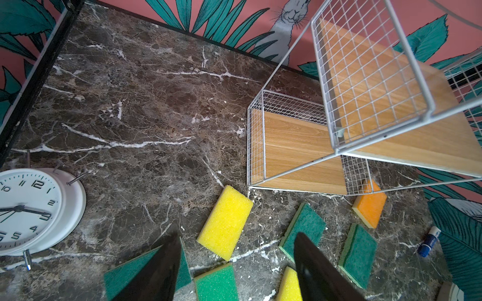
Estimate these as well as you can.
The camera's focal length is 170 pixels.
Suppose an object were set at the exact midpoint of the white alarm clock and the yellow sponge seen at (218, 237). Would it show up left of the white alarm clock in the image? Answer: no
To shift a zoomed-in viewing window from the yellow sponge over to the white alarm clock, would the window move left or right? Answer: left
